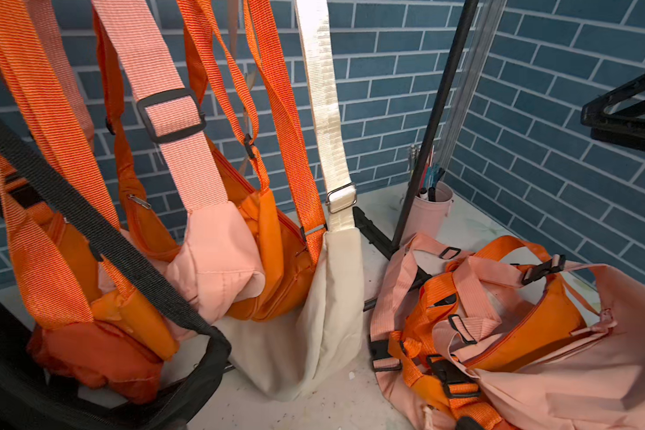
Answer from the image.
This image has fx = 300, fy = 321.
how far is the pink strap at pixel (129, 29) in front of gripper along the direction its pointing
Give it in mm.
Still 184 mm.

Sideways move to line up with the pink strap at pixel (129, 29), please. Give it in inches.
5.2 in left.

